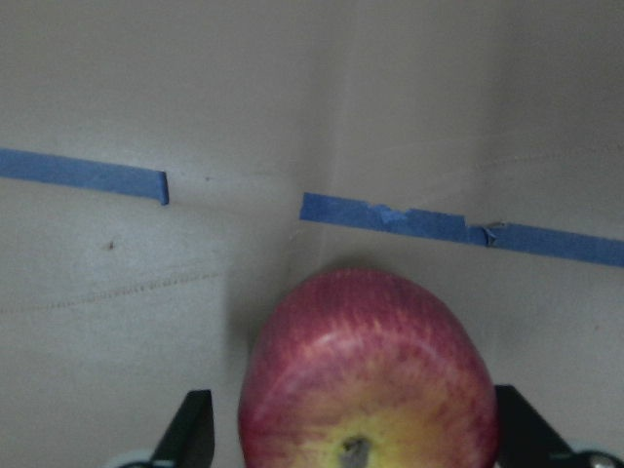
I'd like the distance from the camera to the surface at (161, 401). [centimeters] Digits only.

17

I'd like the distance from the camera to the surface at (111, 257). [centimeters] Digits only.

16

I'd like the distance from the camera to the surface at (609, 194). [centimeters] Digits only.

16

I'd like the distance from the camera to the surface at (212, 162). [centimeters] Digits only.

16

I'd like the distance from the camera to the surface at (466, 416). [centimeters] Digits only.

11

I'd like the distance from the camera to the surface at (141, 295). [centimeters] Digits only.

16

